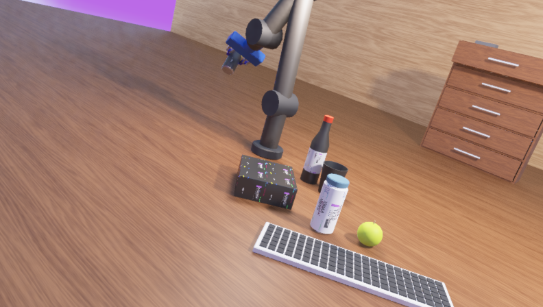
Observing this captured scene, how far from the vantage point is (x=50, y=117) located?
1.270 m

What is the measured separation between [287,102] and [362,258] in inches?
26.55

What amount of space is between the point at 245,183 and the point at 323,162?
354 millimetres

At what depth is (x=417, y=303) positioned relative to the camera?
0.807m

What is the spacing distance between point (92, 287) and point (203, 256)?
0.216 meters

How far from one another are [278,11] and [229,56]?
32.8 cm

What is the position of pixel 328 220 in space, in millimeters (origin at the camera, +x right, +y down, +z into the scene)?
(141, 168, 998)

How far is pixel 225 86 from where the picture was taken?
8.763 ft

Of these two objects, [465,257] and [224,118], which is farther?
[224,118]

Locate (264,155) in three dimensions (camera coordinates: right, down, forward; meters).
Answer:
(-0.026, 0.006, 1.459)

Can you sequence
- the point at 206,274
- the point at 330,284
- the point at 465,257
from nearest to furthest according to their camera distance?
1. the point at 206,274
2. the point at 330,284
3. the point at 465,257

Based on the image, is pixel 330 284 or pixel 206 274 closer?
pixel 206 274

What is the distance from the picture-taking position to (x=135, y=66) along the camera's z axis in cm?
246.9

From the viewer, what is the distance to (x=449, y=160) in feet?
7.832

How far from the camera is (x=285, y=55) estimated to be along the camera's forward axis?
139.4 centimetres

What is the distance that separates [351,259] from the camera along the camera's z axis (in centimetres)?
90.1

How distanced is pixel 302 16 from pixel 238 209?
71.9 centimetres

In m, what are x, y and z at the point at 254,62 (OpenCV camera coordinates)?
(-0.066, -0.359, 1.591)

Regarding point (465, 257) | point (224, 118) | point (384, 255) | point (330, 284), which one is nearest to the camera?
point (330, 284)

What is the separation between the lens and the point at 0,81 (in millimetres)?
1480

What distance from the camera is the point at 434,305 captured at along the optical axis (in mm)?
812

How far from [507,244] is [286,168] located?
2.517 ft
